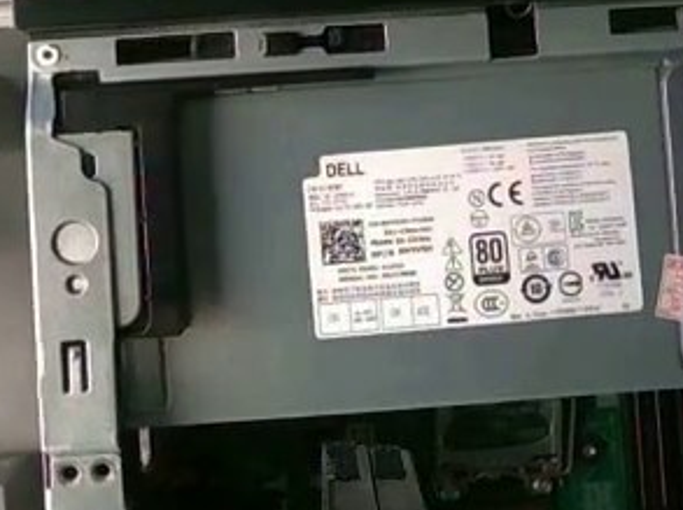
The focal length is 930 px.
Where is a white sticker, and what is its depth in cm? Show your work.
Location: (481, 234)
Edges: (308, 249), (633, 221)
Size in pixels = sqrt((633 - 308)**2 + (249 - 221)**2) = 326 px
Real size ~ 7.7 cm
Depth = focal length * real size / size in pixels = 930 * 7.7 / 326 = 22.0 cm
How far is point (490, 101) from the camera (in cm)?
21.7
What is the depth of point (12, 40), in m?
0.372
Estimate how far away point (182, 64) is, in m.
0.207
